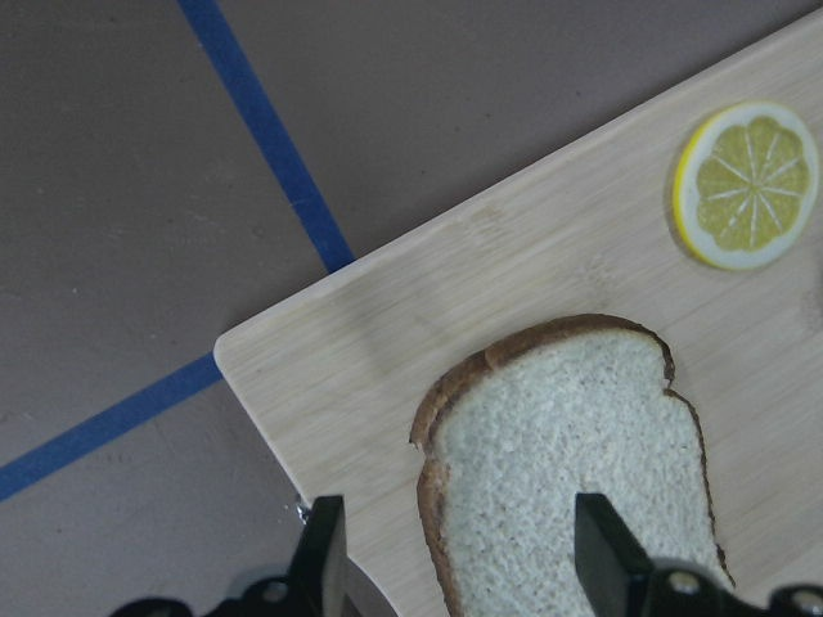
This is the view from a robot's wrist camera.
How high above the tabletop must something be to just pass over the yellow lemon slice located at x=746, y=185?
Approx. 0.7 in
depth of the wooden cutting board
Approx. 7.6 in
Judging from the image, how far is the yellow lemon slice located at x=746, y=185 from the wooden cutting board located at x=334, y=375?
Approx. 6.1 in
